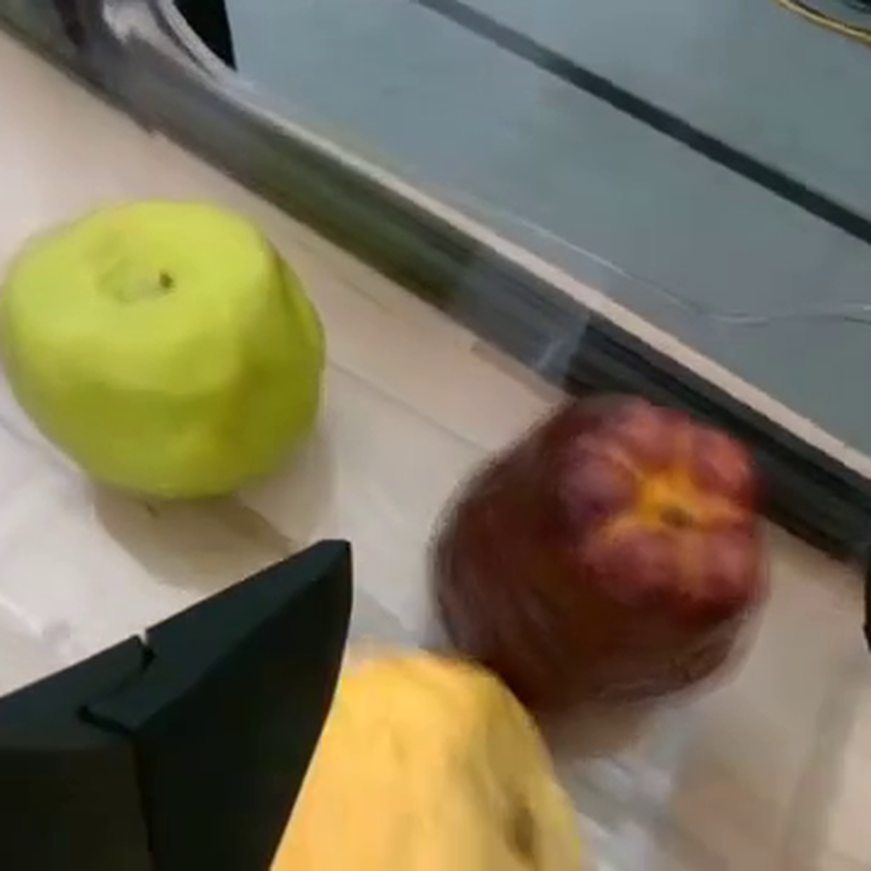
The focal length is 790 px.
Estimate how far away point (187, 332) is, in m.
0.174
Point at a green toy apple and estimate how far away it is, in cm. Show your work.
Pixel: (158, 347)
Edges: (93, 209), (234, 490)
Span in the image = sqrt((234 - 93)^2 + (490 - 209)^2) = 314 px
Actual span: about 7.4 cm
Depth = focal length * actual span / span in the image = 790 * 7.4 / 314 = 18.6 cm
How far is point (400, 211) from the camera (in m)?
0.279
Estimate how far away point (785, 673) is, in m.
0.226
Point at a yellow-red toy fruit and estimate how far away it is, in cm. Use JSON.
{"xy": [606, 555], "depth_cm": 14.6}
